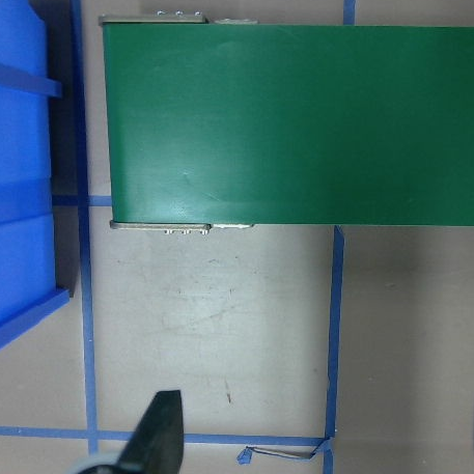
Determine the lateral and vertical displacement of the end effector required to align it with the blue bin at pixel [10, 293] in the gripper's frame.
Left: 24.2 centimeters; down: 2.0 centimeters.

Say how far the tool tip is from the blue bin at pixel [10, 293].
32.7 centimeters.

